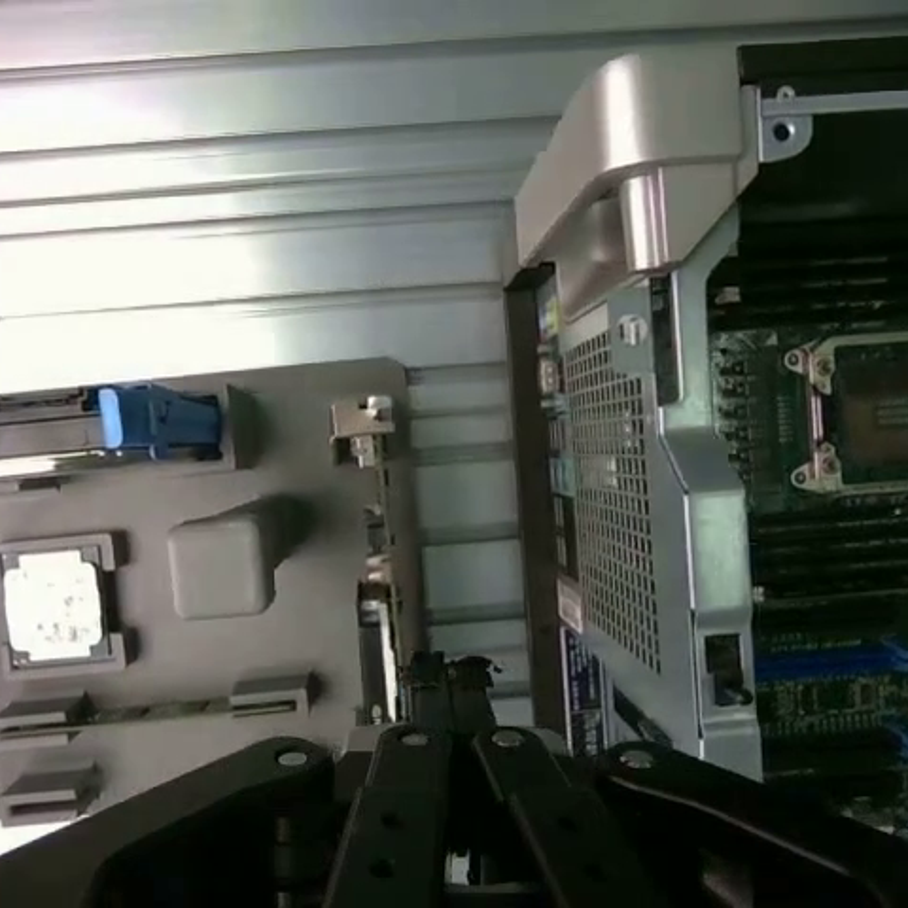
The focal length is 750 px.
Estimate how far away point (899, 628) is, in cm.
35.3
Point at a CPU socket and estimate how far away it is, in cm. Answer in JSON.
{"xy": [893, 398], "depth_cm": 34.9}
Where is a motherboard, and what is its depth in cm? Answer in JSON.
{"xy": [855, 330], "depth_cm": 34.9}
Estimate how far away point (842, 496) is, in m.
0.351
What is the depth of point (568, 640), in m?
0.352
